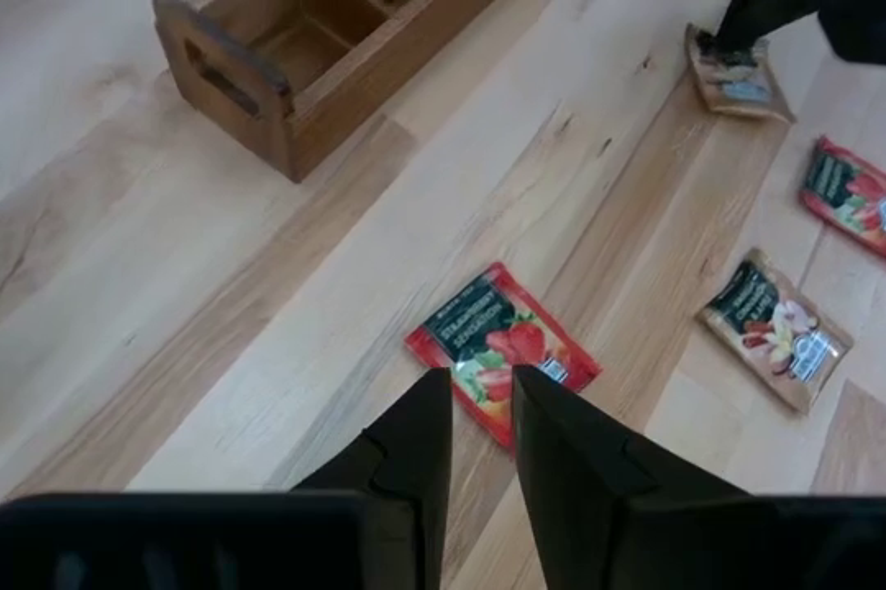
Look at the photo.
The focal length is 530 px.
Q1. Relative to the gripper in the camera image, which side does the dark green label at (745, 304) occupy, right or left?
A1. Right

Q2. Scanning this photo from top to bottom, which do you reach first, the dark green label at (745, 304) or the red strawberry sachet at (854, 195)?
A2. The red strawberry sachet

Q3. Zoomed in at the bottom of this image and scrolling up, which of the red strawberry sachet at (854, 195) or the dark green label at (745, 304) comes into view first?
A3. The dark green label

